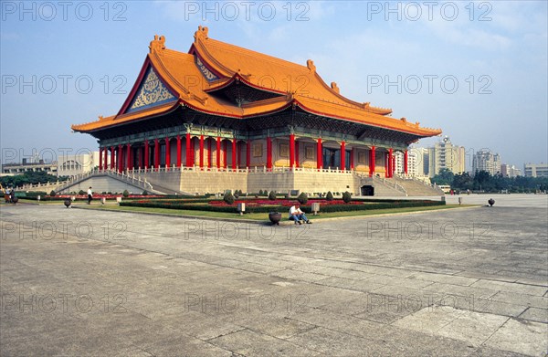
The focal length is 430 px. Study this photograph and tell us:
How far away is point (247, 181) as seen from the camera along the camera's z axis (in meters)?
46.2

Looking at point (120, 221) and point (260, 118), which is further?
point (260, 118)

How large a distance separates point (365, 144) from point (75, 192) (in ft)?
117

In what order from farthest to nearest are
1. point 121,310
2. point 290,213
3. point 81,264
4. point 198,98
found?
point 198,98, point 290,213, point 81,264, point 121,310

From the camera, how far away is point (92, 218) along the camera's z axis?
2050 centimetres

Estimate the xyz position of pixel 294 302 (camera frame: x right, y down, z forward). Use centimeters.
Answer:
(31, 185, 643)

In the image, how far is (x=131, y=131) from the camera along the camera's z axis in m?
53.5

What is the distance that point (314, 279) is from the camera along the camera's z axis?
7.88m

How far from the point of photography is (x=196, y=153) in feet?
154

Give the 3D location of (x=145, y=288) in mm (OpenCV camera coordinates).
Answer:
(-2159, 1844, 7258)

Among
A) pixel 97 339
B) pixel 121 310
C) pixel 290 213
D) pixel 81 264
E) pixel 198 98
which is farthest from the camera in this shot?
pixel 198 98

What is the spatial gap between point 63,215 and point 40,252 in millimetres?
12147

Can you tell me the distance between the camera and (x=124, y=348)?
182 inches

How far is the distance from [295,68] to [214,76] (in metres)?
15.3

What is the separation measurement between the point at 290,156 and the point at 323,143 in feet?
30.9

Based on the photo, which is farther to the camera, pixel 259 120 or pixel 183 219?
pixel 259 120

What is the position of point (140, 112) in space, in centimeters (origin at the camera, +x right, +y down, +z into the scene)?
(-1597, -785, 5147)

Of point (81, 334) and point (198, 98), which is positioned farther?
point (198, 98)

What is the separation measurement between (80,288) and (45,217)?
1581 centimetres

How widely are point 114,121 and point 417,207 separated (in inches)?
1609

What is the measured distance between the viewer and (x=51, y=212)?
2445cm

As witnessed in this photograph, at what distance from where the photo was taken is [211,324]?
5430 millimetres

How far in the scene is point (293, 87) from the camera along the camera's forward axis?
184 ft
